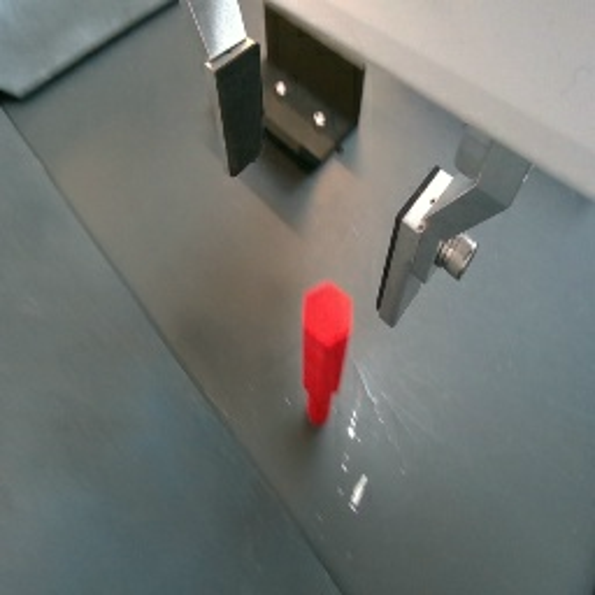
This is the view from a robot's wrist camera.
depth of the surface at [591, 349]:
25 centimetres
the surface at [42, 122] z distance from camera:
36 centimetres
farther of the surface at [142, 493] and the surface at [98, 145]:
the surface at [98, 145]
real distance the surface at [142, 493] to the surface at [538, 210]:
33 centimetres
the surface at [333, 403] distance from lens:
24 centimetres
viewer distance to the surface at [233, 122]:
16 centimetres
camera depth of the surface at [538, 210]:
30 centimetres
